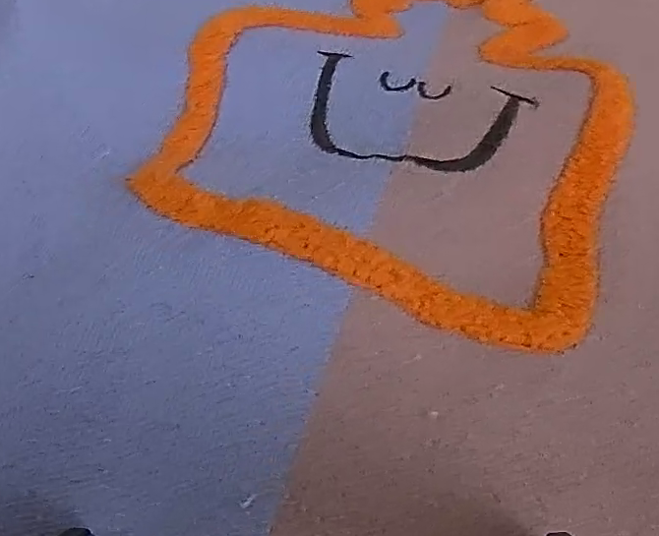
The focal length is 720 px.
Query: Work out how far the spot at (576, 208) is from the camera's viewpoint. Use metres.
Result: 0.215 meters.
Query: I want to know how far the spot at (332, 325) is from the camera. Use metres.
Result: 0.185 meters.
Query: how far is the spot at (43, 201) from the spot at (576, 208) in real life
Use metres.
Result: 0.159 meters.
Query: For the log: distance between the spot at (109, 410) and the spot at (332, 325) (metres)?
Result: 0.059 meters.
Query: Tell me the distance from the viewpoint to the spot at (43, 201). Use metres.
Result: 0.205 meters.
